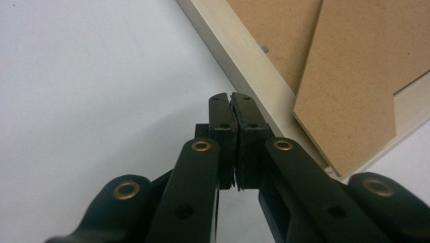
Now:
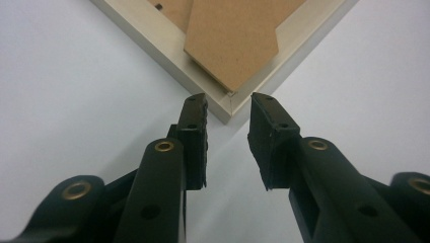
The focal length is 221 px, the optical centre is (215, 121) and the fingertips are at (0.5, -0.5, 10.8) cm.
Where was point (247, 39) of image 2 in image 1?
[362, 114]
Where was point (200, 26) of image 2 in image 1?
[313, 87]
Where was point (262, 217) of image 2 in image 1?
out of view
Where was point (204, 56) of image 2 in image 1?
[314, 125]
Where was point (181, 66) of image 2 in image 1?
[280, 124]
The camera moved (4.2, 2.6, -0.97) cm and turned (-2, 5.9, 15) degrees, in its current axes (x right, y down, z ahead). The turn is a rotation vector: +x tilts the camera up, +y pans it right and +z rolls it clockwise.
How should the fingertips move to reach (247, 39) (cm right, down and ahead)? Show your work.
In image 1: (362, 114)
Lens distortion: small
Without the rotation = (362, 114) rotated by (2, -5.9, -15) degrees = (325, 74)
Disparity in x = 325 - 247 = 78 px
Pixels from centre = 325 - 215 = 110 px
Depth = (focal length * move right - pixels from centre * move ahead) / disparity = (221 * 4.2 - 110 * (-0.97)) / 78 = (928.2 - (-106.7)) / 78 = 1034.9 / 78 = 13.3 cm
Right of the camera = (x - centre x) * depth / focal length = (247 - 215) * 13.3 / 221 = 1.9 cm
Down from the camera = (y - centre y) * depth / focal length = (39 - 121) * 13.3 / 221 = -4.9 cm
Offset = (right, down, depth) - fingertips = (1.9, -4.9, 13.3) - (0.5, -0.5, 10.8) = (1.4, -4.4, 2.5) cm
Between the fingers? no
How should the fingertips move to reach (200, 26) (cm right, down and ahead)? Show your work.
In image 1: (313, 87)
Lens distortion: small
Without the rotation = (313, 87) rotated by (2, -5.9, -15) degrees = (275, 60)
Disparity in x = 275 - 200 = 75 px
Pixels from centre = 275 - 215 = 60 px
Depth = (focal length * move right - pixels from centre * move ahead) / disparity = (221 * 4.2 - 60 * (-0.97)) / 75 = (928.2 - (-58.2)) / 75 = 986.4 / 75 = 13.2 cm
Right of the camera = (x - centre x) * depth / focal length = (200 - 215) * 13.2 / 221 = -0.9 cm
Down from the camera = (y - centre y) * depth / focal length = (26 - 121) * 13.2 / 221 = -5.7 cm
Offset = (right, down, depth) - fingertips = (-0.9, -5.7, 13.2) - (0.5, -0.5, 10.8) = (-1.4, -5.2, 2.4) cm
Between the fingers? no
